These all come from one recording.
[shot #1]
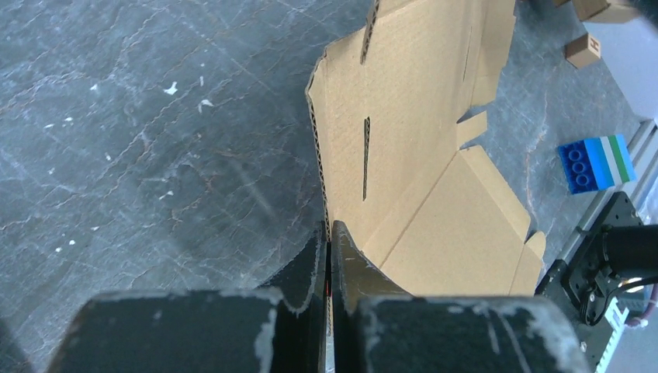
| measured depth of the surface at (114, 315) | 32mm |
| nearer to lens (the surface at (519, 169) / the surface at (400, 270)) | the surface at (400, 270) |
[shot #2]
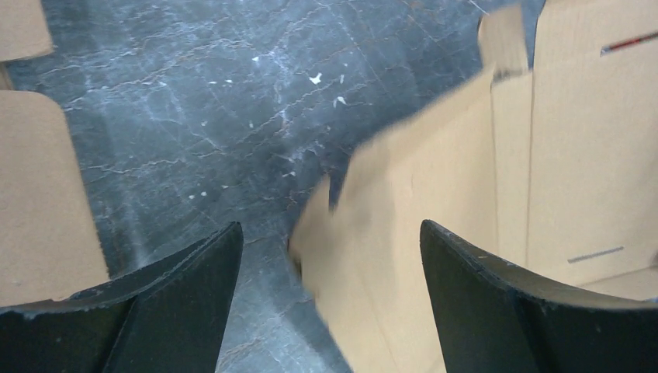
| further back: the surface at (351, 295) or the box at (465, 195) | the box at (465, 195) |
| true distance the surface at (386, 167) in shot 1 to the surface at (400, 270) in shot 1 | 114mm |
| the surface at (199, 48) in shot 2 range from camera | 218mm |
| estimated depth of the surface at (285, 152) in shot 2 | 236mm |
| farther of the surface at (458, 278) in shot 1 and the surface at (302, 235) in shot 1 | the surface at (458, 278) in shot 1 |
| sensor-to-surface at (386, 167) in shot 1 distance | 204mm |
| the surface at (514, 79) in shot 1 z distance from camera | 420mm |
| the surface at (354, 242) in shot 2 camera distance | 174mm |
